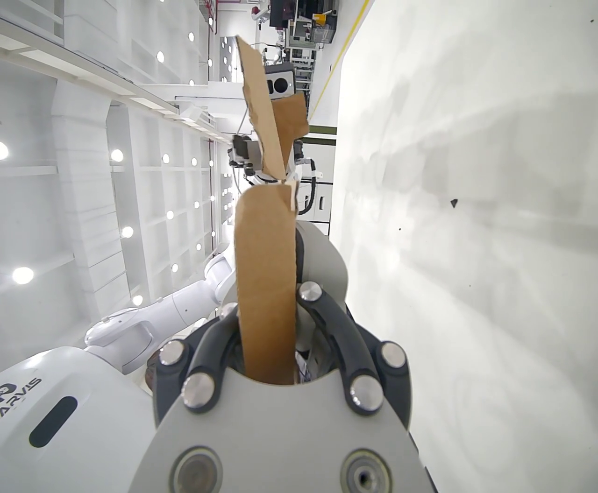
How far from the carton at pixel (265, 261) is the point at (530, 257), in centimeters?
16.2 centimeters
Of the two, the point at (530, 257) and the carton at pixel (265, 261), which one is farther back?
the point at (530, 257)
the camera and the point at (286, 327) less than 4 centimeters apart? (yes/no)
no
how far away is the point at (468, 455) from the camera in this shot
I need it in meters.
0.159 meters
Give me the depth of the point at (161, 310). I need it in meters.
0.499 meters
